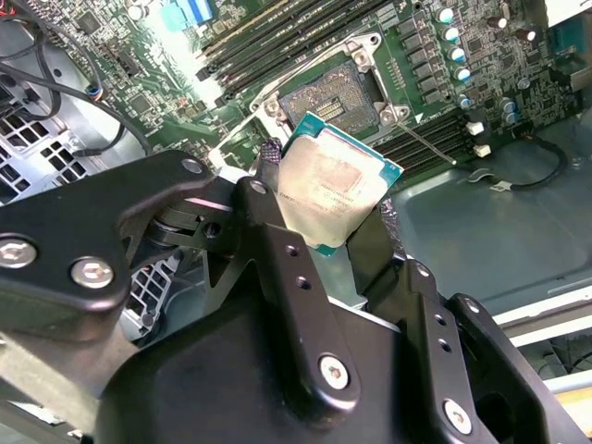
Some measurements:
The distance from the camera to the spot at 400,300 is 0.109 m.
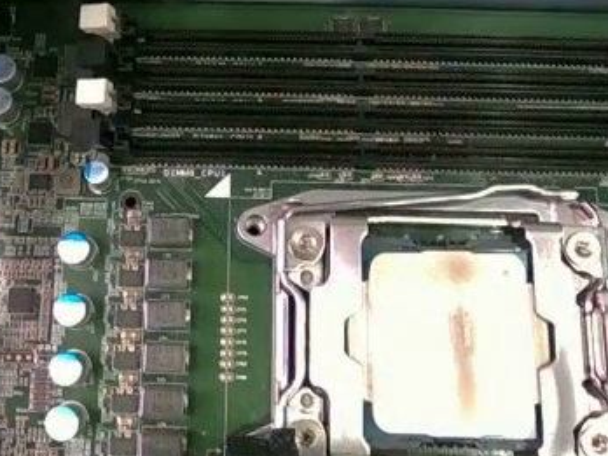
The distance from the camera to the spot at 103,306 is 0.171 m.
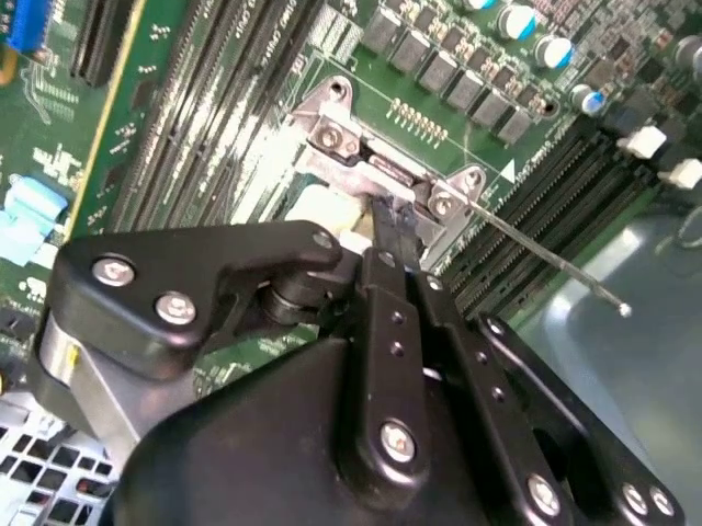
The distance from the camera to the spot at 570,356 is 0.164 m.
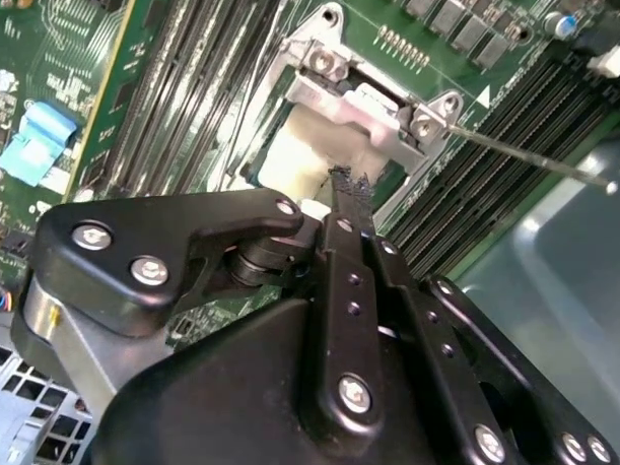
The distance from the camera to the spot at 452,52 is 0.144 m.
